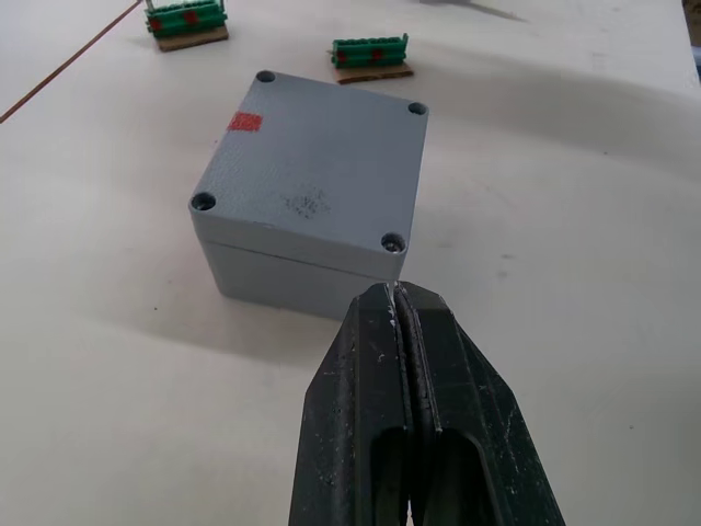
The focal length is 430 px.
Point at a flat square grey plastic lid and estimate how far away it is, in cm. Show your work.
Location: (311, 181)
Edge pixels: (216, 151), (415, 193)
Apparent size = √((415 - 216)² + (193 - 151)²) = 203 px
True size ≈ 7.1 cm
Depth = focal length × true size / apparent size = 430 × 7.1 / 203 = 15.0 cm
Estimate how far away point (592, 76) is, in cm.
30.6
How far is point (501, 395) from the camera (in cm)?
6.4
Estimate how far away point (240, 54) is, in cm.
27.5
